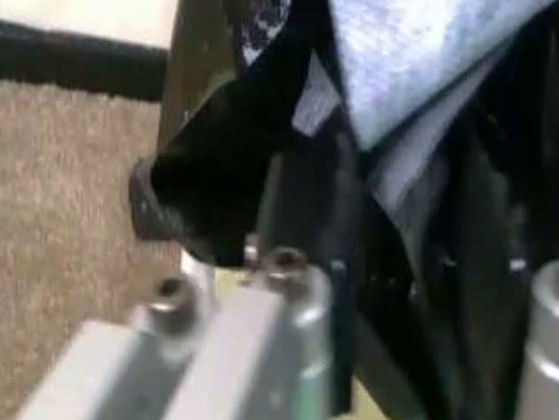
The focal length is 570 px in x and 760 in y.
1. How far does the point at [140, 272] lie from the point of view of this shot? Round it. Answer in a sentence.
It's roughly 19 inches from the lens.
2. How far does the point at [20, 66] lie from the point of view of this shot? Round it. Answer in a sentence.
It's roughly 20 inches from the lens.
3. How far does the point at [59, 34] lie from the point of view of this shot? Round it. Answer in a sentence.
It's roughly 19 inches from the lens.
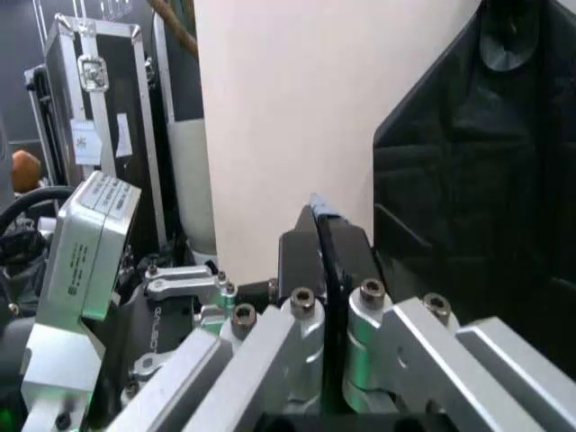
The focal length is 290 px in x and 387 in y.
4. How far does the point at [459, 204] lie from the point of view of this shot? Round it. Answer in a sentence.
It's roughly 15 inches from the lens.
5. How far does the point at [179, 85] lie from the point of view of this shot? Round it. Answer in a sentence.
It's roughly 50 inches from the lens.
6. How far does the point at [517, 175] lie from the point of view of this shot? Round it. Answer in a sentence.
It's roughly 14 inches from the lens.
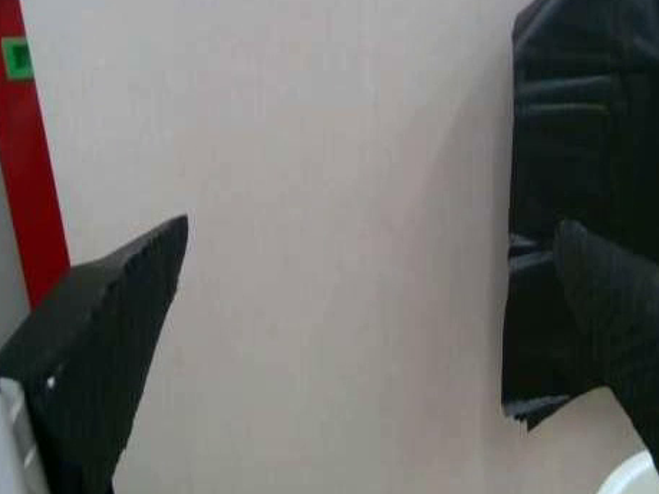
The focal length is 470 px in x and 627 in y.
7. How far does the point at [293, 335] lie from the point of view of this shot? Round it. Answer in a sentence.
It's roughly 20 inches from the lens.
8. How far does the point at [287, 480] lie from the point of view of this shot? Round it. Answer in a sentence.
It's roughly 22 inches from the lens.
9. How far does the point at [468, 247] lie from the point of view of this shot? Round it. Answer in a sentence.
It's roughly 19 inches from the lens.
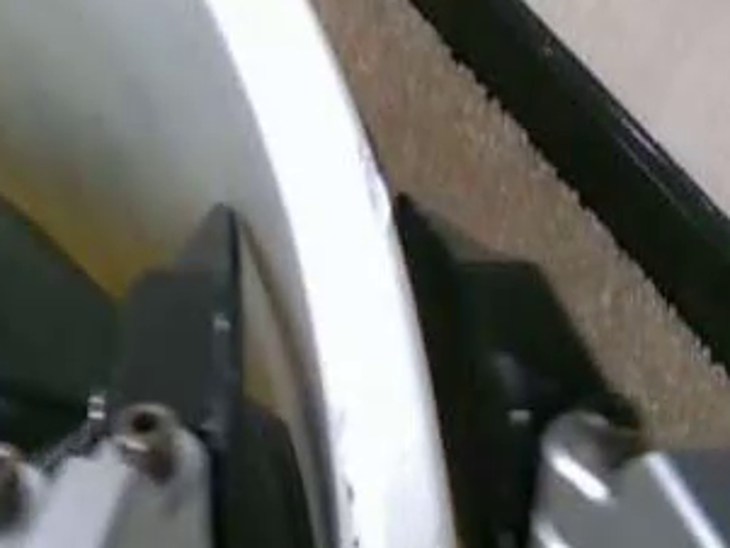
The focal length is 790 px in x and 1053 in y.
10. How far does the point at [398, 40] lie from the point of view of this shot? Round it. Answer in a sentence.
It's roughly 16 inches from the lens.
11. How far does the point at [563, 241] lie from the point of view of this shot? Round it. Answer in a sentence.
It's roughly 15 inches from the lens.
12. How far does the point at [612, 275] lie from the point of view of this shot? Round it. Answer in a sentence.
It's roughly 14 inches from the lens.
